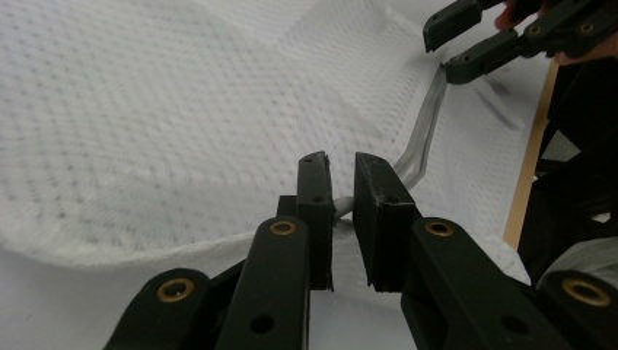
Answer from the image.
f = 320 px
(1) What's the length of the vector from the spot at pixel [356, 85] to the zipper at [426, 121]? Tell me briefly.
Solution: It comes to 5.3 centimetres.
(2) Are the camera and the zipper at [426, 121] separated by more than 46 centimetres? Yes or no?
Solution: No.
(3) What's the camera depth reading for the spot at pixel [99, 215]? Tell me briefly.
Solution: It's about 13.3 centimetres away.
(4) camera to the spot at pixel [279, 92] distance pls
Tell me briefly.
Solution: Looks like 18.2 centimetres.
